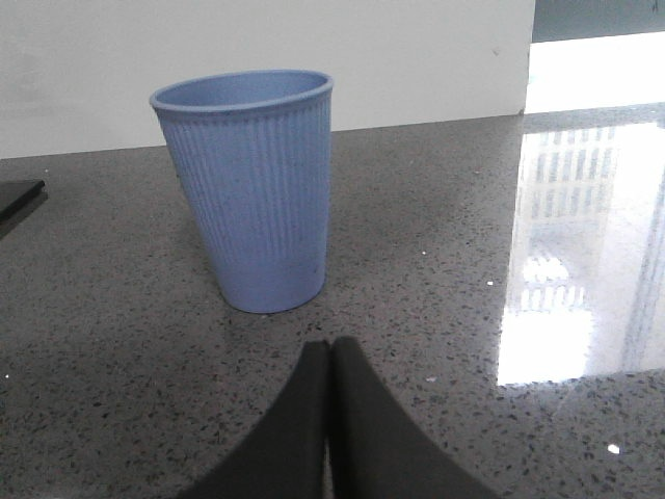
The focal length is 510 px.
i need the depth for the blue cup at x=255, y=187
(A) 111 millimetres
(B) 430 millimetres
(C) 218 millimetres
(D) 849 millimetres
(C)
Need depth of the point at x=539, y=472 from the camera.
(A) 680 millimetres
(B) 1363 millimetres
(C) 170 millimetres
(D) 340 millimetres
(C)
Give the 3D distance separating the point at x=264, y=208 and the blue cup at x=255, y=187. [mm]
11 millimetres
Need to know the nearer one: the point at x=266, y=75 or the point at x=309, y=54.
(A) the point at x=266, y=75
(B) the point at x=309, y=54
(A)
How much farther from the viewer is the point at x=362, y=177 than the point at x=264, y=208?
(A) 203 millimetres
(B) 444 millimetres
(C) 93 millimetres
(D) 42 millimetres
(A)
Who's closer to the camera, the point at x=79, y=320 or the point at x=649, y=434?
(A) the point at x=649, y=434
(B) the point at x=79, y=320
(A)
